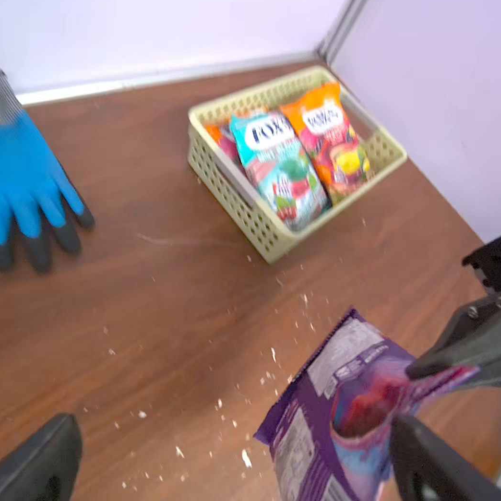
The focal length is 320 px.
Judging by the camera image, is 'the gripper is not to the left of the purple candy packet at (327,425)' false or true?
false
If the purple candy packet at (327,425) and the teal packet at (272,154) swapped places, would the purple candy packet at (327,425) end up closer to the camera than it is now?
no
